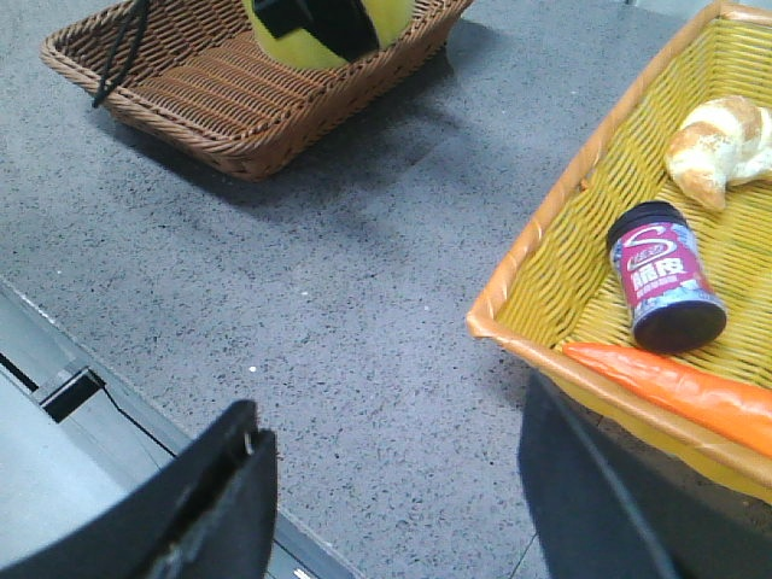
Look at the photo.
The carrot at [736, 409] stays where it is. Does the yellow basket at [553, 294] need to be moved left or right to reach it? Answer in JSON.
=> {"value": "right"}
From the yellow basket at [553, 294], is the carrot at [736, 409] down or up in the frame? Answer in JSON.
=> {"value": "down"}
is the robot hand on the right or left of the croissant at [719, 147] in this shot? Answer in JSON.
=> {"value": "left"}
